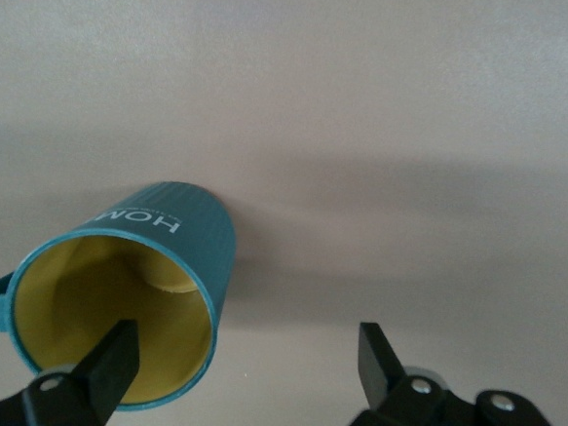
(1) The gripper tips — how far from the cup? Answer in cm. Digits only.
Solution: 10.7
